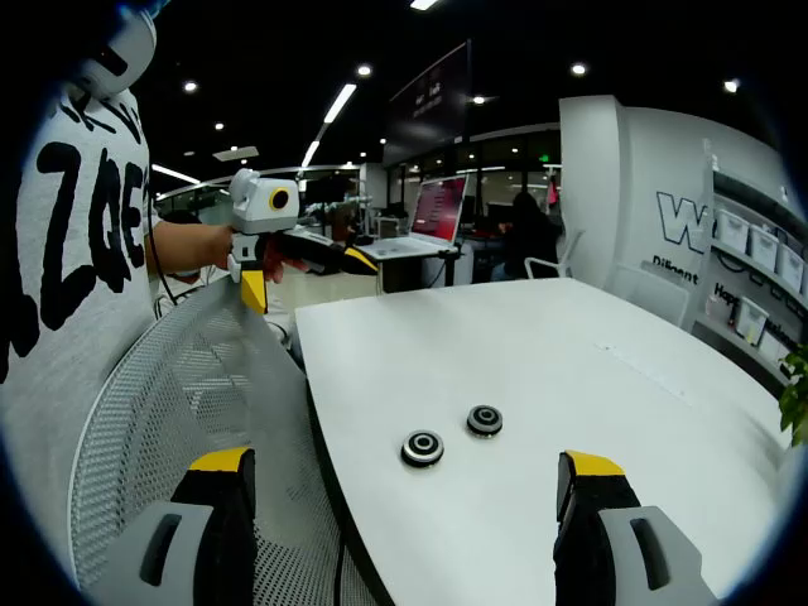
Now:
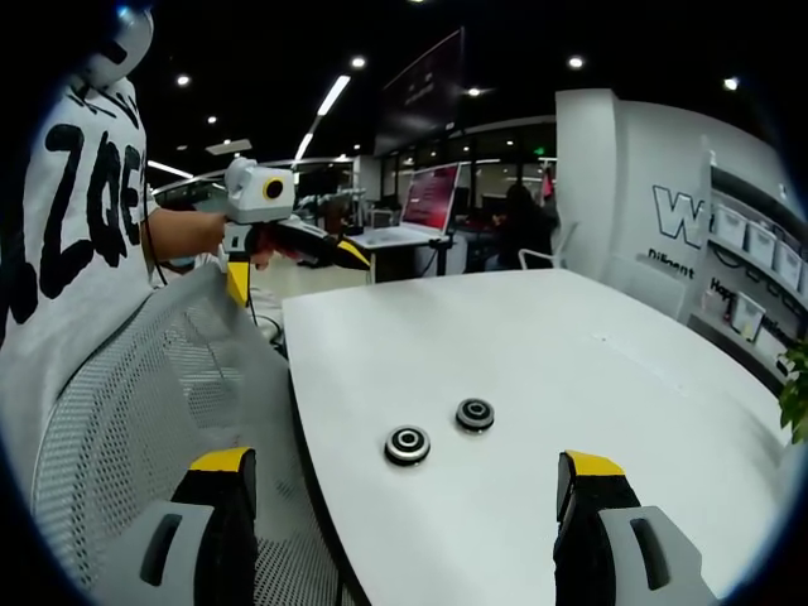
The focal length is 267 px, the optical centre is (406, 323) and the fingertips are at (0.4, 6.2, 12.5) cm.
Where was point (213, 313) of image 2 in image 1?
[223, 323]
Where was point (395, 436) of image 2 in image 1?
[412, 439]
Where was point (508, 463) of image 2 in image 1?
[516, 467]
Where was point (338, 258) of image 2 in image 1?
[346, 264]
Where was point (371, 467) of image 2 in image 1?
[389, 470]
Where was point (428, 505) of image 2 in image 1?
[442, 506]
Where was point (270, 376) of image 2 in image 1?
[284, 385]
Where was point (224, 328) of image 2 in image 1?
[234, 337]
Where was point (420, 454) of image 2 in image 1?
[435, 457]
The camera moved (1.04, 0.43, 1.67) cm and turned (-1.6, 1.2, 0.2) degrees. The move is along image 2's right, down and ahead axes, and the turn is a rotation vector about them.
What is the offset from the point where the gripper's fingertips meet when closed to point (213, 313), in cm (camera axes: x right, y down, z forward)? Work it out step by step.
Same point in image 1: (223, 323)
Lens distortion: too large to triangulate
Estimated depth ≈ 23.6 cm
Right of the camera ≈ -20.9 cm
Down from the camera ≈ -1.0 cm
From the fingertips = (right, down, depth) - fingertips = (-20.9, -1.0, 23.6) - (0.4, 6.2, 12.5) = (-21.3, -7.2, 11.1) cm
Would the fingertips close on that exact spot? no
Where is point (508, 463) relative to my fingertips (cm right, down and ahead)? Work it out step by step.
Same point in image 1: (516, 467)
Lens distortion: too large to triangulate
Estimated depth ≈ 22.8 cm
Right of the camera ≈ 10.2 cm
Down from the camera ≈ 14.1 cm
From the fingertips = (right, down, depth) - fingertips = (10.2, 14.1, 22.8) - (0.4, 6.2, 12.5) = (9.8, 7.9, 10.3) cm
Would the fingertips close on that exact spot? no
